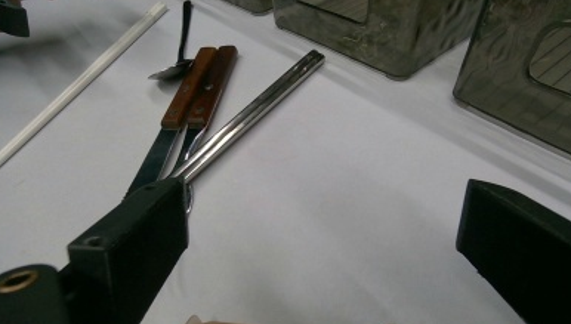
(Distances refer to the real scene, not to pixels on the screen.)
Between pixel 147,221 and pixel 197,243, what's the distance? Tell me briefly. -> About 94 mm.
Pixel 342,46 — depth? Tell me briefly. -> I'd say 254 mm.
Work out how far pixel 197,243 is from the camera's viewpoint. Tell me briefly. -> Around 159 mm.
Is it more than 40 mm from the camera to pixel 164,265? Yes or no? -> Yes.
Which has the larger distance to the camera, pixel 515,301 or pixel 553,67? Tell me briefly. -> Looks like pixel 553,67.
What depth does the camera see pixel 147,221 at? Tell me briefly. -> Maybe 70 mm.
